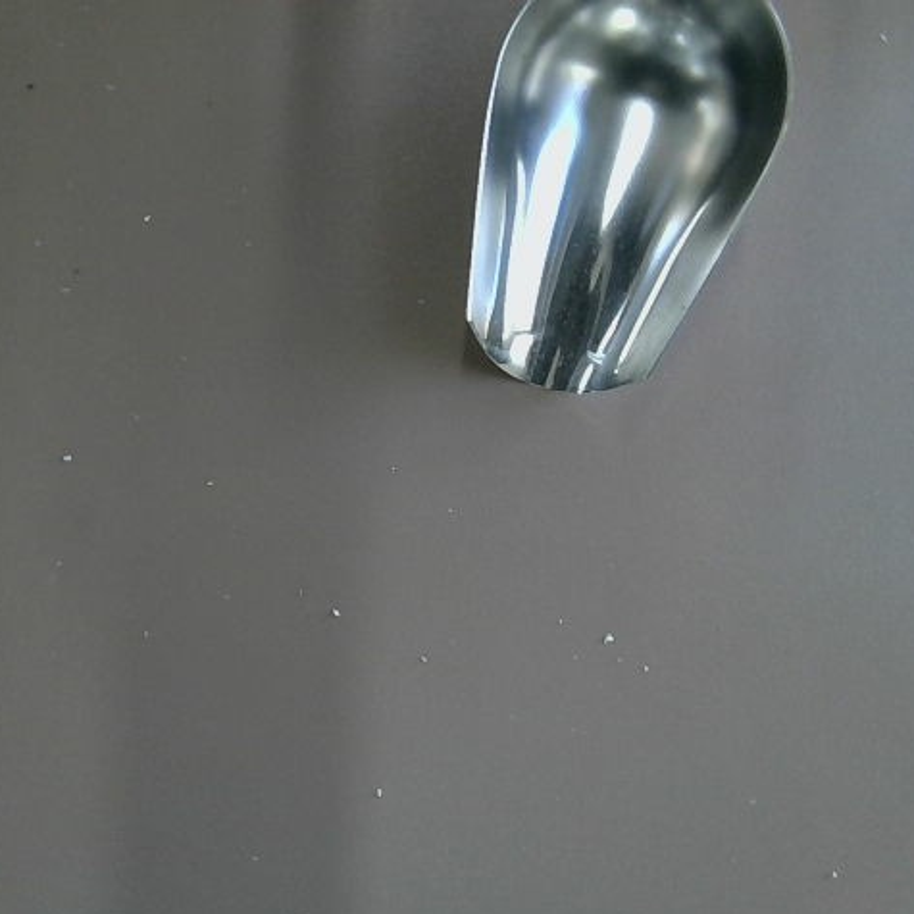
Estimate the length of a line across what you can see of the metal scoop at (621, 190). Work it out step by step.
Actual span ≈ 9.1 cm
Edges: (477, 173), (745, 206)
Span in pixels = sqrt((745 - 477)^2 + (206 - 173)^2) = 270 px
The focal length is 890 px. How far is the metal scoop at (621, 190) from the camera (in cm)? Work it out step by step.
Distance = focal length * actual span / span in pixels = 890 * 9.1 / 270 = 30.0 cm
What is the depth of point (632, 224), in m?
0.308
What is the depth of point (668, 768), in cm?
33.2
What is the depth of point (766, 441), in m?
0.331
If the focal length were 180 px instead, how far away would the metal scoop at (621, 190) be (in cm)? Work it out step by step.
Distance = focal length * actual span / span in pixels = 180 * 9.1 / 270 = 6.1 cm
